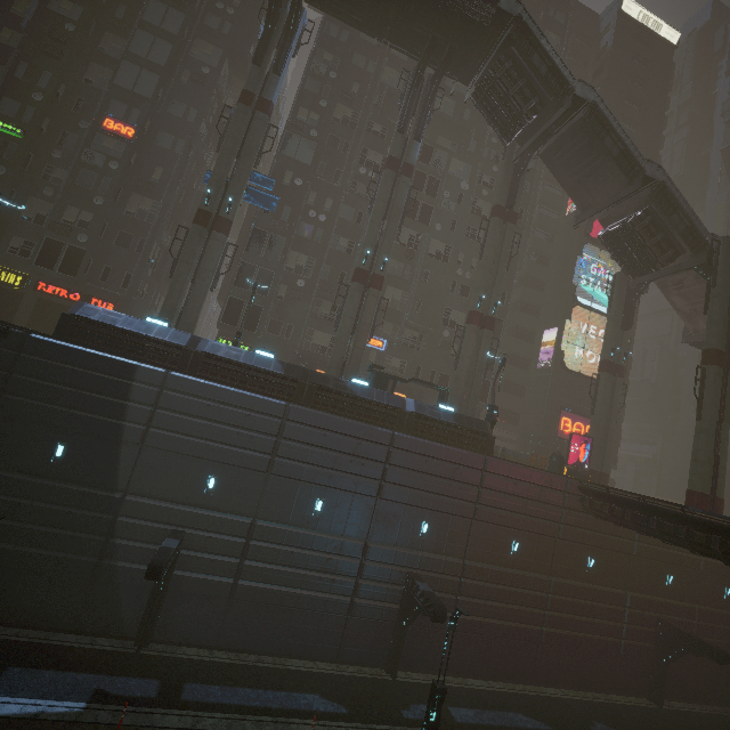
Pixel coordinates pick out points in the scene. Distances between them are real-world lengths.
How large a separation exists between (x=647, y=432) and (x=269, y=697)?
209ft

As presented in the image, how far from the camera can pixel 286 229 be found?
29.7m

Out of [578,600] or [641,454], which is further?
[641,454]

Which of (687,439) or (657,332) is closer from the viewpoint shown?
(687,439)

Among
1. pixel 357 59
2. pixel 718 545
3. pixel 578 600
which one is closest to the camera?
pixel 718 545

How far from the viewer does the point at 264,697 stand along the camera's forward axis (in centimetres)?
1517

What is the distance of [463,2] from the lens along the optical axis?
22641mm

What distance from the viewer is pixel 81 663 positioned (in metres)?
14.5

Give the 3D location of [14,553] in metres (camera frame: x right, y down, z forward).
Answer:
(-14.87, 8.00, 15.48)

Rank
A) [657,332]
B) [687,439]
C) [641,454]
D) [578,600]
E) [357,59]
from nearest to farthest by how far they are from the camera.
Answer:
[578,600] < [357,59] < [687,439] < [641,454] < [657,332]

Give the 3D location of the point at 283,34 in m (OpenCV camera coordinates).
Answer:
(-5.69, -23.03, 25.45)

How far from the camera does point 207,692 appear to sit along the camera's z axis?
14648 millimetres

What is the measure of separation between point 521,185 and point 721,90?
66.7m

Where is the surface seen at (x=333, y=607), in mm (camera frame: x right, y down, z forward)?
(-1601, 12368, 18625)

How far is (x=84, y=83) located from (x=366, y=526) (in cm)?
3809

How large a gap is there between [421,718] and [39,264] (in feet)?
115

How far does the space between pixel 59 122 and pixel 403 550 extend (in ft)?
127

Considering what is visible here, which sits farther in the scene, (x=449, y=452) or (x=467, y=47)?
(x=467, y=47)

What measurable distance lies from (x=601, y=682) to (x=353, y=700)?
16978mm

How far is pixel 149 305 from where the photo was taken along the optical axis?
3198cm

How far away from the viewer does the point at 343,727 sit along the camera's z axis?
1477cm

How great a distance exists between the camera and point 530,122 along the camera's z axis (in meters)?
26.4

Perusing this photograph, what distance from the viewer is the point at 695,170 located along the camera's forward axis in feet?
203
